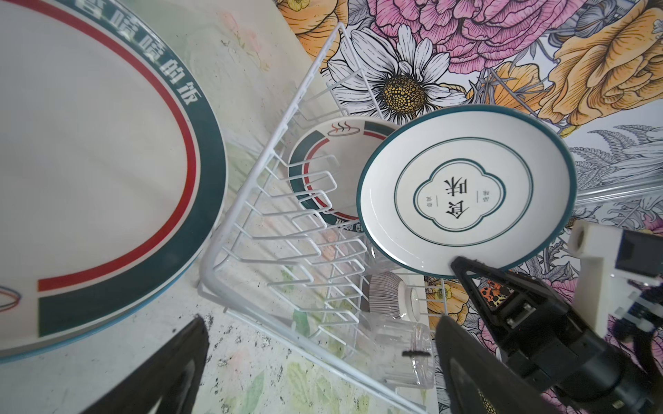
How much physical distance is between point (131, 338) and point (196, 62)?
0.781 feet

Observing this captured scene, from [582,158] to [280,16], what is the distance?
0.81 meters

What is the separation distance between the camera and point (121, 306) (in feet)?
0.42

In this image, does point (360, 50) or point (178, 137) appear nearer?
point (178, 137)

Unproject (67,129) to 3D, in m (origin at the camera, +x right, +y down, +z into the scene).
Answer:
(-0.149, -0.038, 0.135)

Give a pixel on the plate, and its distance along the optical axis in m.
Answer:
(387, 215), 0.258 m

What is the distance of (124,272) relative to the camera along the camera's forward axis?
0.447 ft

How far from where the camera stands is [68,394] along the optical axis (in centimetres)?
12.7

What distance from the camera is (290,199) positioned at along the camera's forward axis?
1.037 ft

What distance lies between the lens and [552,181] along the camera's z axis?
0.21 meters

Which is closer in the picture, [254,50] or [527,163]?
[527,163]

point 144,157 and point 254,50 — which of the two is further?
point 254,50

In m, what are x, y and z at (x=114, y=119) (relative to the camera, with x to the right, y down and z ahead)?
(-0.139, -0.050, 0.155)

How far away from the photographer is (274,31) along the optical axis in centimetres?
37.9

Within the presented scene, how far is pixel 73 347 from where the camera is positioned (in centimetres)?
13.2

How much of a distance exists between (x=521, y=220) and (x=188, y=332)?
0.29 metres

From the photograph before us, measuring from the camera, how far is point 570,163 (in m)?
0.20

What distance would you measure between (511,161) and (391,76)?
1.173 feet
